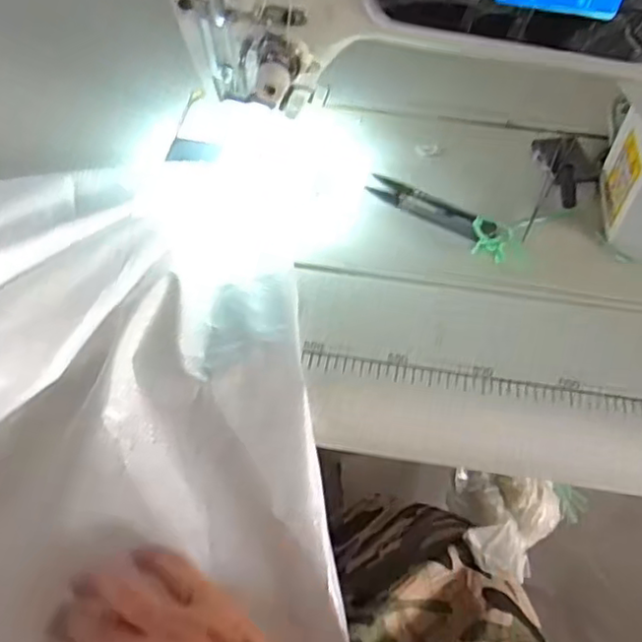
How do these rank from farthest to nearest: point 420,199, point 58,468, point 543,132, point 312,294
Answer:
point 543,132 → point 420,199 → point 312,294 → point 58,468

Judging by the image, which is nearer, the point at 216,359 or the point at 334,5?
the point at 334,5

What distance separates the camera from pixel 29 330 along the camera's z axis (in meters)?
0.364

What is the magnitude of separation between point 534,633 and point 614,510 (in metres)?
0.260

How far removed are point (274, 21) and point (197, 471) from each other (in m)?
0.248

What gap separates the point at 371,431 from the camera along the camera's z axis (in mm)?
375

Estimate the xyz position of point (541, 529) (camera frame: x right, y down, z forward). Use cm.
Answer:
(17.2, 16.3, 51.6)

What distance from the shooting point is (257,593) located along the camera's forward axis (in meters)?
0.370

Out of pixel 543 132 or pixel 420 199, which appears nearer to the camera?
pixel 420 199

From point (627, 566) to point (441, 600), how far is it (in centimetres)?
29.1

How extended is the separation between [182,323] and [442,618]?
292 millimetres

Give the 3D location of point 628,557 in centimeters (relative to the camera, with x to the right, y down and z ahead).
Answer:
(31.5, 24.3, 67.7)

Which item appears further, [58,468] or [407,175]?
[407,175]

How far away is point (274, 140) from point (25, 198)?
0.598 feet

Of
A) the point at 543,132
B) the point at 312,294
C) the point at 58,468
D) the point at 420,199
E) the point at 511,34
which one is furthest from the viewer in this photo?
the point at 543,132

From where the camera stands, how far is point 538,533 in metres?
0.516

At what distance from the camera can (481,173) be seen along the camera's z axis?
0.483 metres

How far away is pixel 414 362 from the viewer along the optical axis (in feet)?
1.257

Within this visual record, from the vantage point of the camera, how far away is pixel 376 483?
35.16 inches

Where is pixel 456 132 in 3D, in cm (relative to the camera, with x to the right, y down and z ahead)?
(10.6, -14.7, 51.6)

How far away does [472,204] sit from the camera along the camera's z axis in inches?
18.12

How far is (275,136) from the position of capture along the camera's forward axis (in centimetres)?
50.0

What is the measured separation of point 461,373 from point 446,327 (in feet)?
0.106
